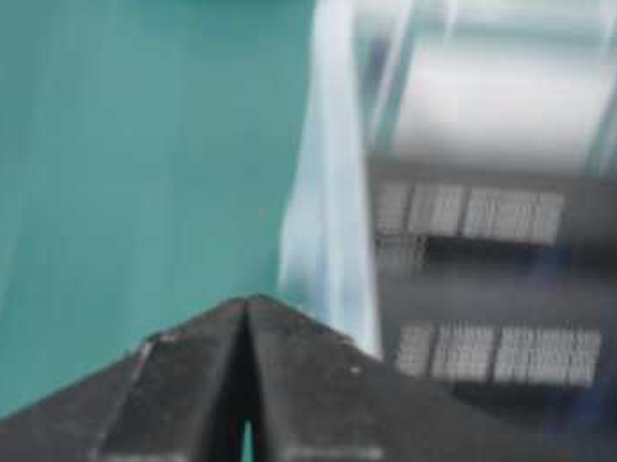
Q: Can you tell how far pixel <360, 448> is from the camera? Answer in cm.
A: 9.4cm
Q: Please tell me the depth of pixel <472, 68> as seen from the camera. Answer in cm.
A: 52.5cm
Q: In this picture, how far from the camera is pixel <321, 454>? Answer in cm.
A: 9.3cm
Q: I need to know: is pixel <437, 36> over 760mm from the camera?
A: no
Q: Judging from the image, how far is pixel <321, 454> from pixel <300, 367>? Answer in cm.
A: 2.6cm
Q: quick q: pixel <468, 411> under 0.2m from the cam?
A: yes
